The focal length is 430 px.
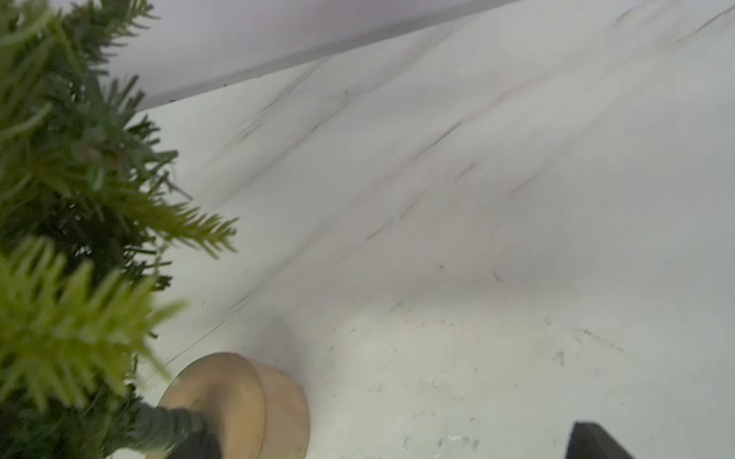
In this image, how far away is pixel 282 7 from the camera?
40.9 centimetres

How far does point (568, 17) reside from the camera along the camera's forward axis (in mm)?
326

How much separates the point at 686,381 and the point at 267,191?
1.003 ft

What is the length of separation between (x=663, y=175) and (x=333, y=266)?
0.723ft

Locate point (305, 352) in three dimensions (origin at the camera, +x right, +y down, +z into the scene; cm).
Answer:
(-4.1, 7.5, 29.5)

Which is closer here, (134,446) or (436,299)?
(134,446)

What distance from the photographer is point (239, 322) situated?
325mm

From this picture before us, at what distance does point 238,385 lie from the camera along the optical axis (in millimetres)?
247

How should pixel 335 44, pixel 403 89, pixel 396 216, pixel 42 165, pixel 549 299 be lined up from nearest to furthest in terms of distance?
pixel 42 165 → pixel 549 299 → pixel 396 216 → pixel 403 89 → pixel 335 44

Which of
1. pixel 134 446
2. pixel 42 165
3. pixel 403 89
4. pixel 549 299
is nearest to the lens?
pixel 42 165

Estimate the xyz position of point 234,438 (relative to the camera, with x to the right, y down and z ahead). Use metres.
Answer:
(-0.069, 0.100, 0.236)

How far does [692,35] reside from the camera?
28.1cm

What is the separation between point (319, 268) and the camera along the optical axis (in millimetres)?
319

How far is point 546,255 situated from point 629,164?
0.254 feet

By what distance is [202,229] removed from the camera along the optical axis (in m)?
0.112

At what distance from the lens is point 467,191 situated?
11.79 inches

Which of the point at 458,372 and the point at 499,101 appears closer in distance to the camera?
the point at 458,372

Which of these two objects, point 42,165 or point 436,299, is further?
point 436,299

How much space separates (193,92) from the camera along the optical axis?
0.479m

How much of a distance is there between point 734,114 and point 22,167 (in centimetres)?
33.9

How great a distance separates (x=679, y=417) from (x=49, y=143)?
0.865ft

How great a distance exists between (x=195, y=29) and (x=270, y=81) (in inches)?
3.66

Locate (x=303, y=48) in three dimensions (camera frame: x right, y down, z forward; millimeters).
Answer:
(-65, -178, 447)
